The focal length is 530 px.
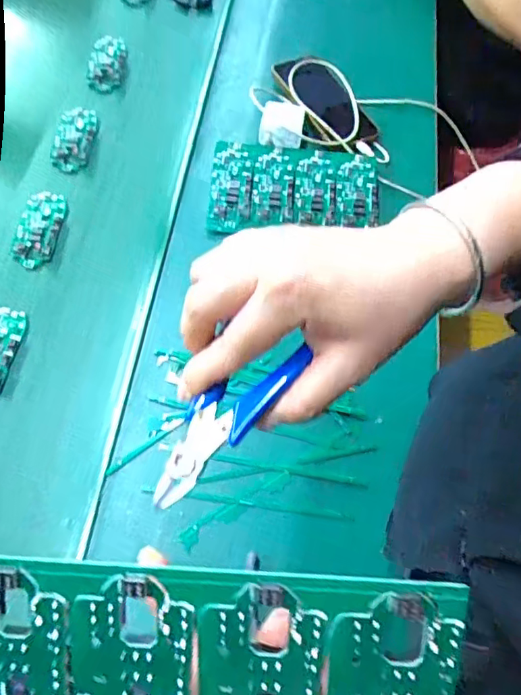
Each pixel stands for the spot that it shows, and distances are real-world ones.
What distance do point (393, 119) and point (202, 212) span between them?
0.313 m

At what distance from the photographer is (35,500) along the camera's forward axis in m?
0.472

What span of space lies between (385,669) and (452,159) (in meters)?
0.721

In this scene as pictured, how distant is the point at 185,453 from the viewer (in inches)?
9.78

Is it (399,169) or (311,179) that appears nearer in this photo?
(311,179)

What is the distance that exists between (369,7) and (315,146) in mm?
383

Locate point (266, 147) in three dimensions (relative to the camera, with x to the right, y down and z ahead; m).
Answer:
(0.008, -0.235, 0.621)

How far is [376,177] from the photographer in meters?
0.618

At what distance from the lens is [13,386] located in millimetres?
509

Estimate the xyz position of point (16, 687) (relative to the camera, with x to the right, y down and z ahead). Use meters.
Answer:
(-0.095, 0.132, 0.206)

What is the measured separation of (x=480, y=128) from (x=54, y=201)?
0.784 metres

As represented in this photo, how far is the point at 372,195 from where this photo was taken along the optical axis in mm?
608

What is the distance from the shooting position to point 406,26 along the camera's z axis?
2.877 feet

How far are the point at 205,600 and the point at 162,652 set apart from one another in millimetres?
28

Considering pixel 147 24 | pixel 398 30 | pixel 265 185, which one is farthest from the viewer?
pixel 398 30

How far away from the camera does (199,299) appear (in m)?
0.247

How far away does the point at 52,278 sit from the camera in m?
0.562

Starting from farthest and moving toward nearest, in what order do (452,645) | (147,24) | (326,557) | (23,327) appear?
1. (147,24)
2. (23,327)
3. (326,557)
4. (452,645)

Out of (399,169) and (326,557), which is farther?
(399,169)

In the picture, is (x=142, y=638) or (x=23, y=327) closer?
(x=142, y=638)

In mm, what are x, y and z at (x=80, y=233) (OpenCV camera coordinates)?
(-200, -127, 588)

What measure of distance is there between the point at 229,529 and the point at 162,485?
0.776ft

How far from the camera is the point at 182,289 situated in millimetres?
540
